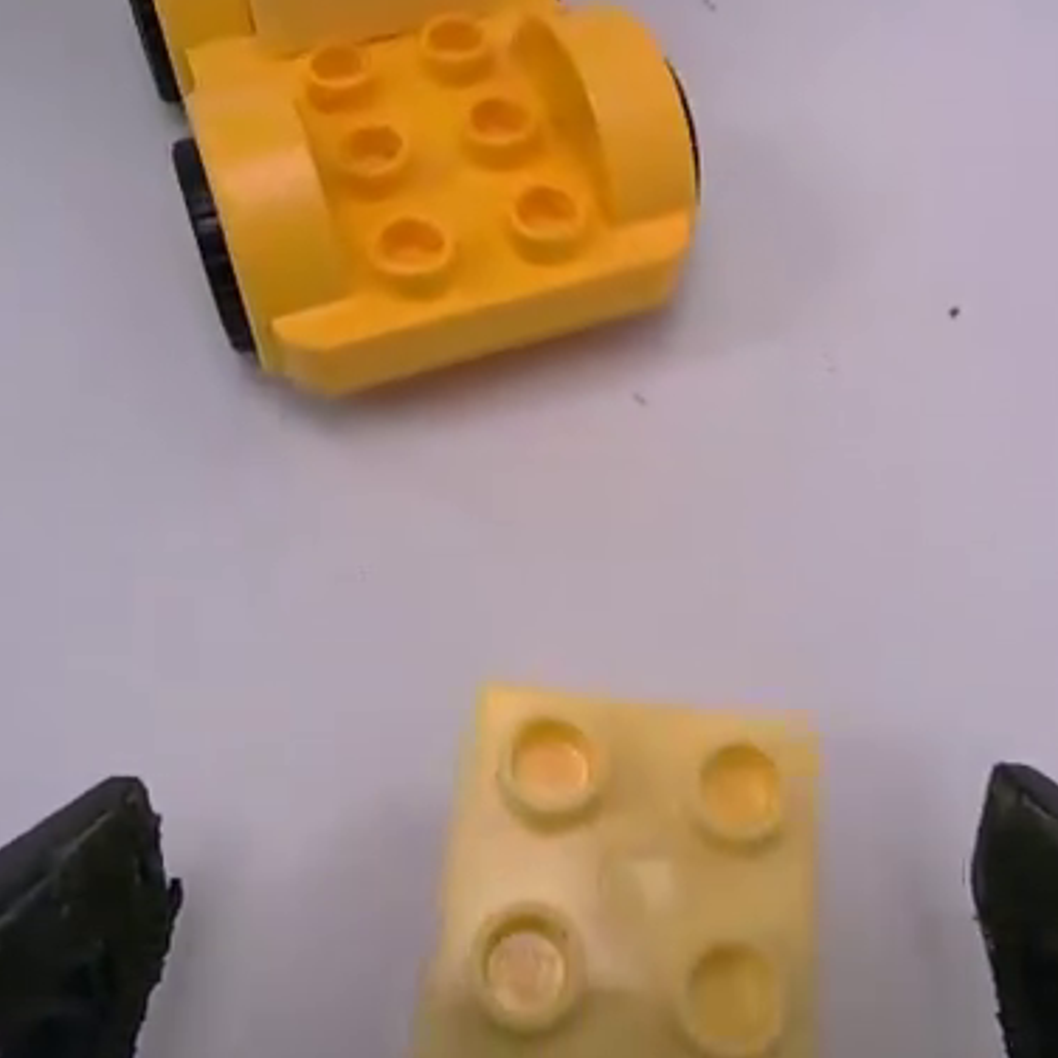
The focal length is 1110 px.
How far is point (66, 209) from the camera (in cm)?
15.5
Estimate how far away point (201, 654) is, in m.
0.122
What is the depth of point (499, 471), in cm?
13.6
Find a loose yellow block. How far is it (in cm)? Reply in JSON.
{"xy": [631, 879], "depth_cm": 9.1}
